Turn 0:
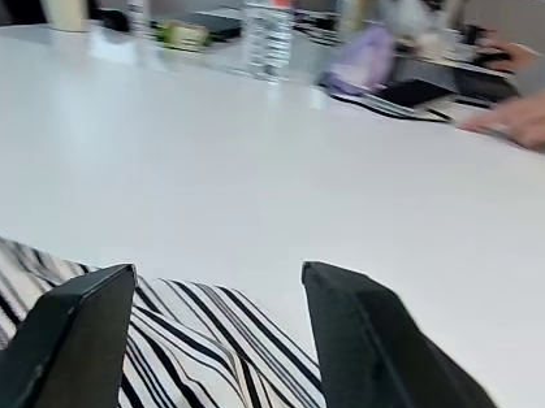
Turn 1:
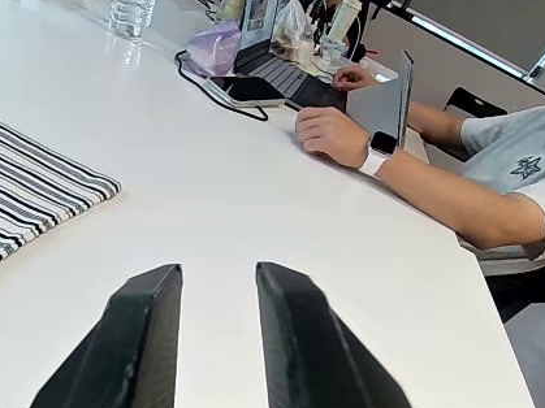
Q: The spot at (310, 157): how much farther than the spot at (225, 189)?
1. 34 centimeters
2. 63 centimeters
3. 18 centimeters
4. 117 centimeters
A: 3
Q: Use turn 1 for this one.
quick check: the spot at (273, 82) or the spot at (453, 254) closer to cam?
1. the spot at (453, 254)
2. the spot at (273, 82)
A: 1
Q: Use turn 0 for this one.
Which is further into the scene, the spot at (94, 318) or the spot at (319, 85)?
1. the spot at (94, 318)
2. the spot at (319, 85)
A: 2
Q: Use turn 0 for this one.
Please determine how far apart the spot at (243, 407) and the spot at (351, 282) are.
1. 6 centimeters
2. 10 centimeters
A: 2
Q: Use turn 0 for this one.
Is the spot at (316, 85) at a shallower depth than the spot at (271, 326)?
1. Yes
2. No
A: 2
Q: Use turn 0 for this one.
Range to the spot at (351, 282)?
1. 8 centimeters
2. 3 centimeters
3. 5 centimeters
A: 1
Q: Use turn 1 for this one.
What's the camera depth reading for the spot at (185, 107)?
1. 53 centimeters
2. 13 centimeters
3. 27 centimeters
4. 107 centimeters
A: 1
